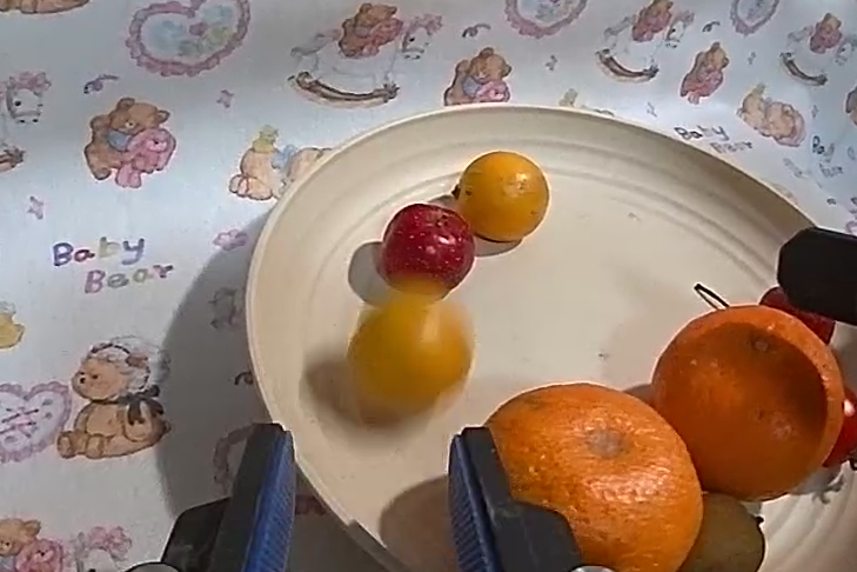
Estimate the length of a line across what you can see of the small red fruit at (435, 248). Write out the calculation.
True span ~ 2.7 cm
Endpoints: (382, 242), (475, 253)
Span in the image = sqrt((475 - 382)**2 + (253 - 242)**2) = 94 px
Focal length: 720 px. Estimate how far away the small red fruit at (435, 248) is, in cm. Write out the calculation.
Distance from the camera = focal length * true span / span in the image = 720 * 2.7 / 94 = 20.7 cm
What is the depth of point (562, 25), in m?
0.260
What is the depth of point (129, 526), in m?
0.152
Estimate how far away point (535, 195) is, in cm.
21.8
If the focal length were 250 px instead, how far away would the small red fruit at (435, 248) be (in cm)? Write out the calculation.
Distance from the camera = focal length * true span / span in the image = 250 * 2.7 / 94 = 7.2 cm
